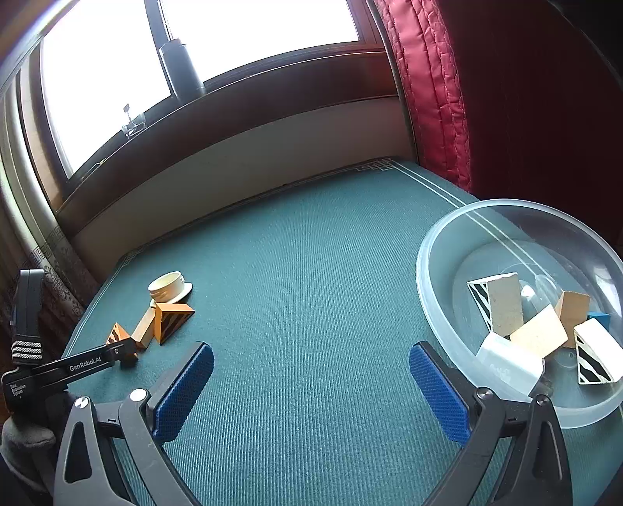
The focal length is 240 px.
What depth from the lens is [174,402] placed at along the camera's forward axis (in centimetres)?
6.7

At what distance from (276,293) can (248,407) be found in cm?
11.7

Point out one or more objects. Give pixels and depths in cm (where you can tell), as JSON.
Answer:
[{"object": "red quilted curtain", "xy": [436, 97], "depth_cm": 24.9}, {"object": "clear plastic bowl", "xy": [436, 249]}]

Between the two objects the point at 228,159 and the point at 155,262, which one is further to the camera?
the point at 228,159

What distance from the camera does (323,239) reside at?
289 mm

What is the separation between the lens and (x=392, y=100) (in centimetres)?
40.3

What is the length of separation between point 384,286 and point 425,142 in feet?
1.03

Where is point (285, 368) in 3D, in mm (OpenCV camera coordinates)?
(-20, 70, 168)

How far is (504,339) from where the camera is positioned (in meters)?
0.10

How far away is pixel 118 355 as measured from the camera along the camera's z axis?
180 mm

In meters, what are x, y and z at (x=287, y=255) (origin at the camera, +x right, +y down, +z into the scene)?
(-0.030, -0.021, 0.282)

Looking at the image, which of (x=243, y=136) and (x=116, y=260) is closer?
(x=243, y=136)

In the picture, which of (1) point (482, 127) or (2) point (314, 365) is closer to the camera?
(2) point (314, 365)

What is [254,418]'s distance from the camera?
140 mm

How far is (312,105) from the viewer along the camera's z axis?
0.40 m

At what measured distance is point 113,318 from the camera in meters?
0.30

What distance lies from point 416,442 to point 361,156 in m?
0.53

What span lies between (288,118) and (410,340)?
18.36 inches
